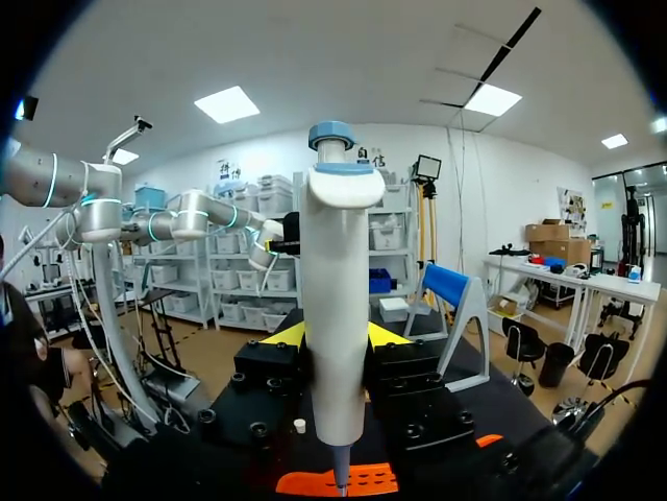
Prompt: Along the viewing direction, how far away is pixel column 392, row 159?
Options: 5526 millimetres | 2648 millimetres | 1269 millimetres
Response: 2648 millimetres

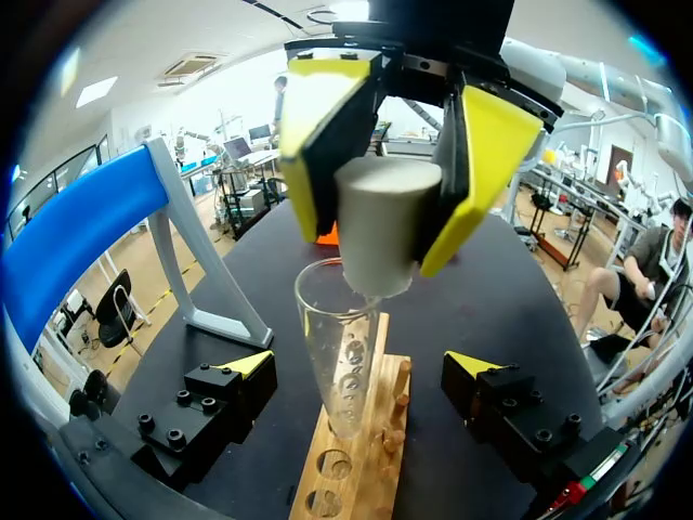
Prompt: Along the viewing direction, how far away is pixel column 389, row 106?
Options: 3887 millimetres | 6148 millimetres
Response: 3887 millimetres

